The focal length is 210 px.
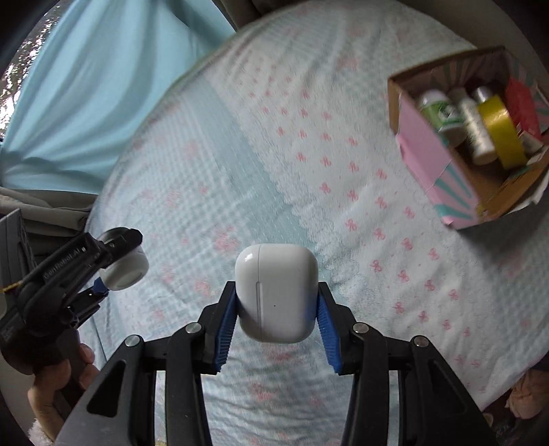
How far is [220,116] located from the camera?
37.3 centimetres

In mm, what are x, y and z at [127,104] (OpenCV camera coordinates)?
(-627, -550, 601)

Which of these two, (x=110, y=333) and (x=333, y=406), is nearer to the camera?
(x=333, y=406)

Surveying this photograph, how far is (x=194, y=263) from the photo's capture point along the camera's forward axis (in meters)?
0.362

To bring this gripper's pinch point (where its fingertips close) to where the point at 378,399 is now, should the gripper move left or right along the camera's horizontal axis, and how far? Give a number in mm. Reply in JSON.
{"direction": "right", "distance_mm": 28}

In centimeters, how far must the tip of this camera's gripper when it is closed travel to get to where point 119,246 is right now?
17.1

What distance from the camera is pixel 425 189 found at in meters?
0.213

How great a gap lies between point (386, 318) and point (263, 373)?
0.205 m

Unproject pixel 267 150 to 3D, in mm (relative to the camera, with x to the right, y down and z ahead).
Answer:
(-12, -132, 319)

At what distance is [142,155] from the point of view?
0.495 m

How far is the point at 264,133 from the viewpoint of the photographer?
324mm

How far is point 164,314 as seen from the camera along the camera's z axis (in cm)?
39.0

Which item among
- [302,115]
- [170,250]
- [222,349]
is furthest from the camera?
[170,250]

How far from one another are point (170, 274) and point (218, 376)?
223 mm

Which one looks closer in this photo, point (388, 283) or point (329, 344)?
point (329, 344)

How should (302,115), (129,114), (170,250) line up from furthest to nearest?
(129,114) > (170,250) > (302,115)

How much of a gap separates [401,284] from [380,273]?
1.28 inches

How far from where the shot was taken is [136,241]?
19.6cm

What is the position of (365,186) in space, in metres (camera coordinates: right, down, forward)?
(0.119, -0.062, 0.253)

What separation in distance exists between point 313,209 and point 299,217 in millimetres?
22

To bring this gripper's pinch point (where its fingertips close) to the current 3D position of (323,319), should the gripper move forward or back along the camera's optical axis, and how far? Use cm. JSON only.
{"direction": "back", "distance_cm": 3.4}

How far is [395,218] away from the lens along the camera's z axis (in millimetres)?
233

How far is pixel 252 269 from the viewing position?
0.342 ft

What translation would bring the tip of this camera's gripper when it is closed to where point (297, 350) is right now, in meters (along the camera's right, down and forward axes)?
(0.032, 0.131, 0.137)

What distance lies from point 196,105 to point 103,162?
0.750 metres

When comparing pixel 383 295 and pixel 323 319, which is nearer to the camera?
pixel 323 319

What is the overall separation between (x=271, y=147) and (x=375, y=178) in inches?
6.54
